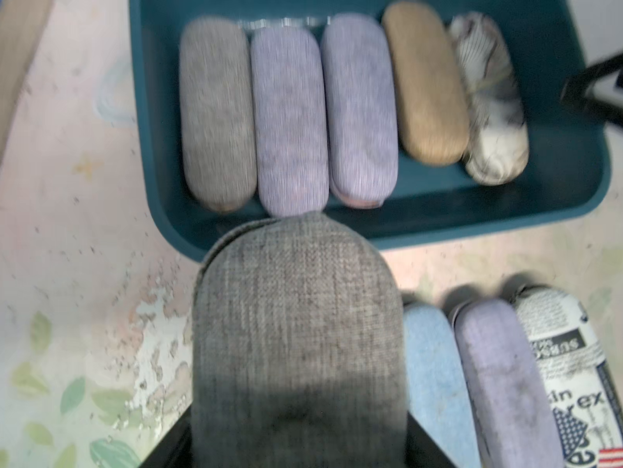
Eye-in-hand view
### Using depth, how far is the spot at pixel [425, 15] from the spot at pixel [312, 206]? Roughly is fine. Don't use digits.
Eight inches

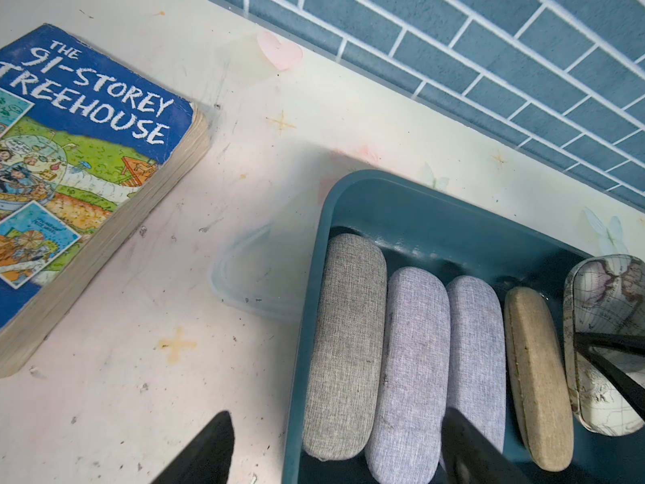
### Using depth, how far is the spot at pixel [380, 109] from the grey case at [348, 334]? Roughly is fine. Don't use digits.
Eleven inches

